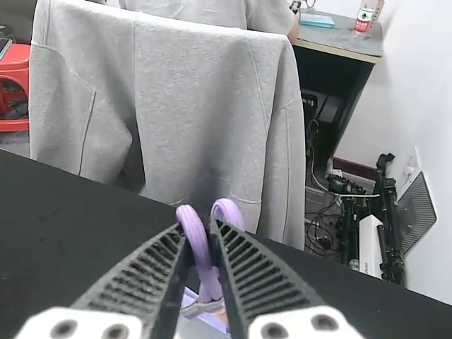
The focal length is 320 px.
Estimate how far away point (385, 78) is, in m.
1.475
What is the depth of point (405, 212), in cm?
124.6
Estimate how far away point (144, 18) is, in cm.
51.4
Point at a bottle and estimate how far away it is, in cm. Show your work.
Pixel: (369, 12)
Edge pixels: (358, 13), (376, 19)
Size in pixels = √((376 - 358)² + (19 - 13)²) = 19 px
Real size ≈ 8.7 cm
Distance = focal length × real size / size in pixels = 320 × 8.7 / 19 = 146.5 cm
